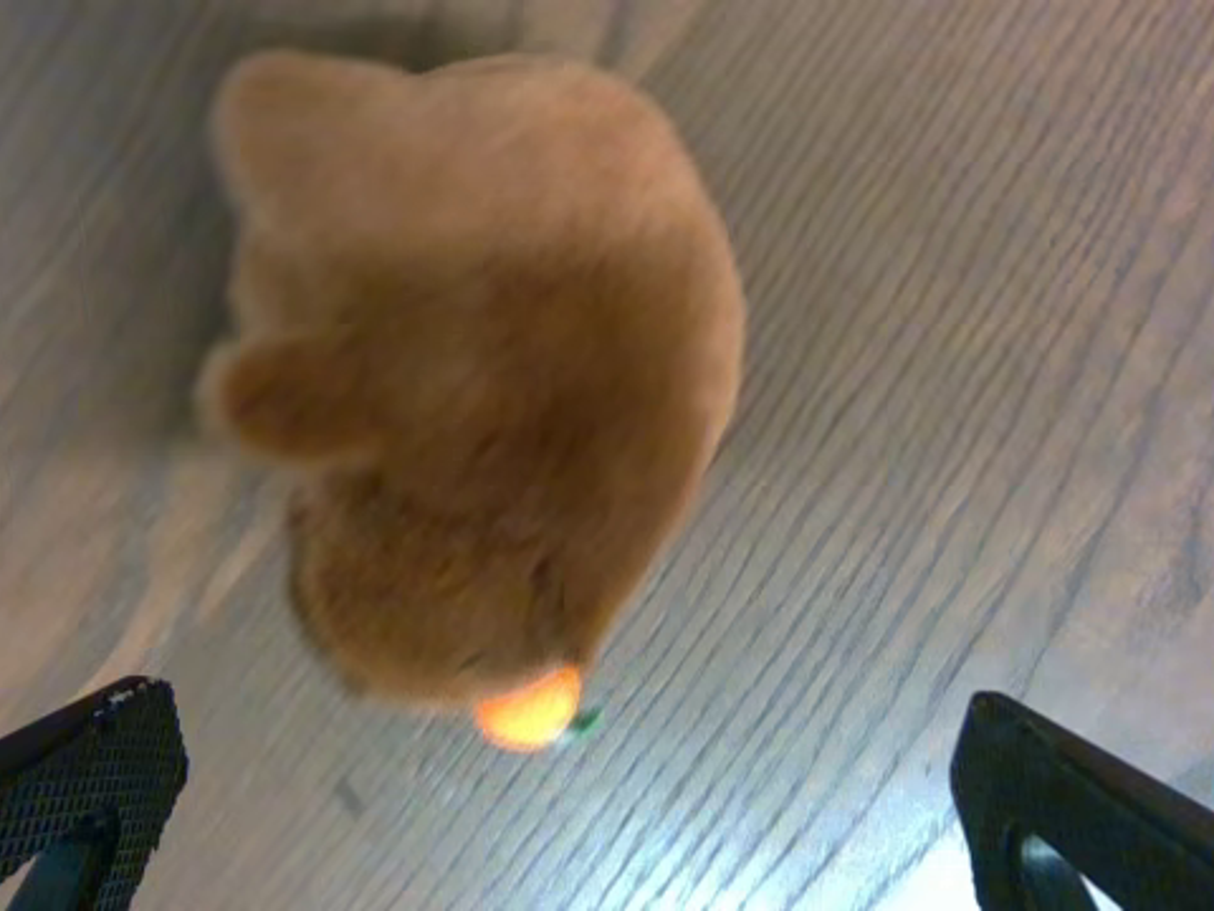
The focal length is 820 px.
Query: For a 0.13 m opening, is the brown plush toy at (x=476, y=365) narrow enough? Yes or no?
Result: yes
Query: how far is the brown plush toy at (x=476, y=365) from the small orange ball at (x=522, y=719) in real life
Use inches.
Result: 3.0 in
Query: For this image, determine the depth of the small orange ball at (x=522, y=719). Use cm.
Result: 16.1 cm
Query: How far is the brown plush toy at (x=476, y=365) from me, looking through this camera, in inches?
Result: 4.8 in
